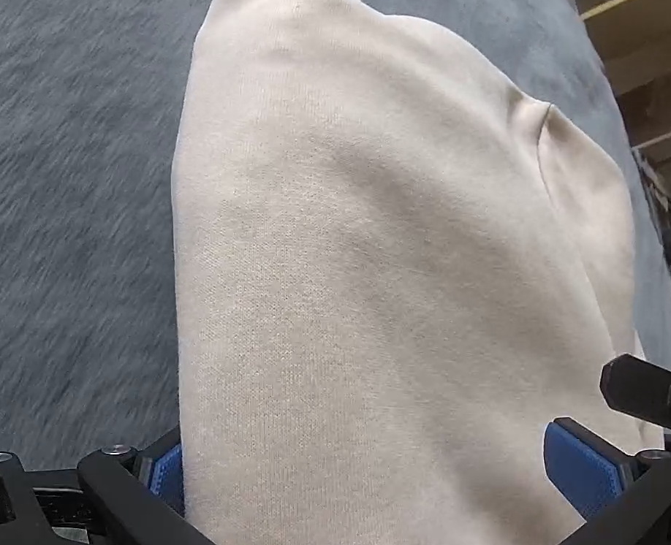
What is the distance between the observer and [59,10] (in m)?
0.144

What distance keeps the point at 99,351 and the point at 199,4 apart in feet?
0.425

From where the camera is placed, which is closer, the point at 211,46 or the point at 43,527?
the point at 43,527

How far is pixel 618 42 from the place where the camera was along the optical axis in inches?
44.33

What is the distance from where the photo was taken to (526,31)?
1.325ft

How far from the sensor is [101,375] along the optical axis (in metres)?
0.130

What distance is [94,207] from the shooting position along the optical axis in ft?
0.461

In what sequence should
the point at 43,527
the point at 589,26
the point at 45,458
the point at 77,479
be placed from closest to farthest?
the point at 43,527 → the point at 77,479 → the point at 45,458 → the point at 589,26

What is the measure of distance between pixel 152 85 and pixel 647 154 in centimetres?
135.4

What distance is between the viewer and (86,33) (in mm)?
149

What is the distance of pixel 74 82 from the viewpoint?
0.144 m

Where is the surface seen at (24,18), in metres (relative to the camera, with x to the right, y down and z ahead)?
(-0.098, -0.079, 0.135)

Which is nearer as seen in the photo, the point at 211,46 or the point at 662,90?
the point at 211,46

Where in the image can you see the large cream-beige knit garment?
[377, 268]

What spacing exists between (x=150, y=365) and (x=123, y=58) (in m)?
0.097

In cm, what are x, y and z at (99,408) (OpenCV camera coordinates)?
(-6.1, 3.4, 12.7)

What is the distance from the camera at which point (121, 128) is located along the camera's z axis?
5.96 inches

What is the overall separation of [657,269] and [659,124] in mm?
904
